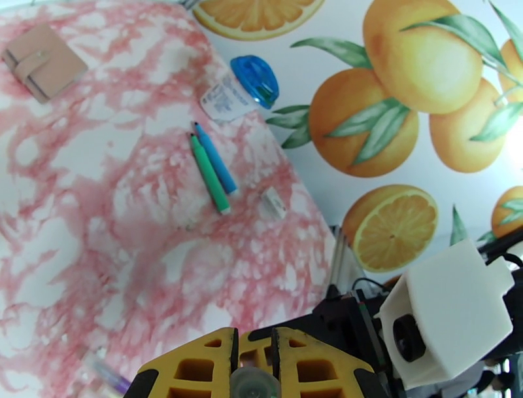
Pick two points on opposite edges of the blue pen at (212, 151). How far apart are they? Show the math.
Physical size ≈ 11.5 cm
Endpoints: (198, 123), (232, 192)
Size in the image = √((232 − 198)² + (192 − 123)²) = 77 px
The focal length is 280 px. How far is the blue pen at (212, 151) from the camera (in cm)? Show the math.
Depth = focal length × physical size ÷ size in the image = 280 × 11.5 ÷ 77 = 41.8 cm
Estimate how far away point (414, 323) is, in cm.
7.1
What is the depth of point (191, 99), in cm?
41.6
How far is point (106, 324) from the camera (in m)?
0.202
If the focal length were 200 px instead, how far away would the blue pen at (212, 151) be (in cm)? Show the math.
Depth = focal length × physical size ÷ size in the image = 200 × 11.5 ÷ 77 = 29.9 cm
